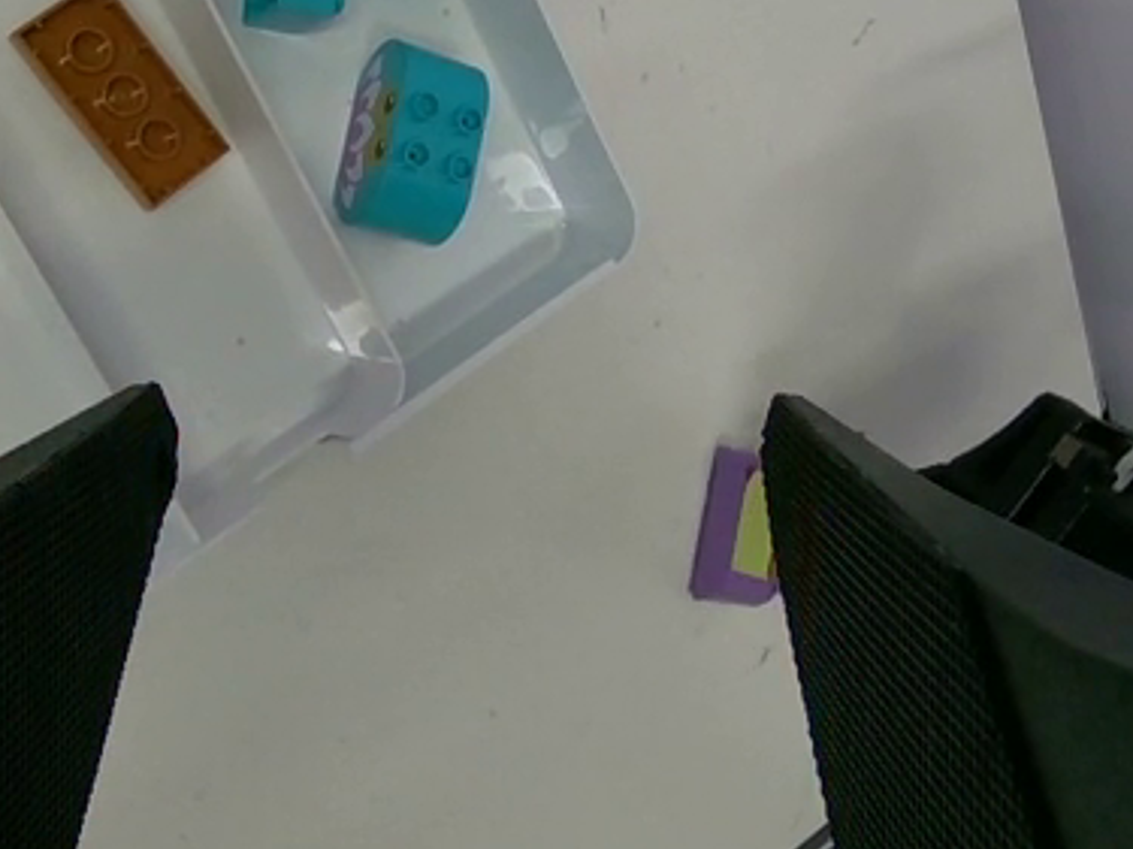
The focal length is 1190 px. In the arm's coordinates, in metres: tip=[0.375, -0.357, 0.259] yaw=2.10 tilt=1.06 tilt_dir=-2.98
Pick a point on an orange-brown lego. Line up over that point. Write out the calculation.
Orange-brown lego: at (86, 49)
Going straight down, the gripper lands at: (58, 374)
Error right in the image ~ 0.001 m
Error up in the image ~ 0.095 m
Image right, in the arm's axes = (cos(yaw), sin(yaw)) = (cos(2.10), sin(2.10)) = (-0.505, 0.863)
Image up, in the arm's axes = (-sin(yaw), cos(yaw)) = (-0.863, -0.505)
Move = error right * image right + error up * image up = 0.001 * (-0.505, 0.863) + 0.095 * (-0.863, -0.505) = (-0.082, -0.047) m
New position = tip + move = (0.375, -0.357) + (-0.082, -0.047) = (0.293, -0.404) m
Length of the move = sqrt((-0.082)**2 + (-0.047)**2) = 0.095 m
Lined up before moving (within 0.02 m)? 0.095 >= 0.02, so no
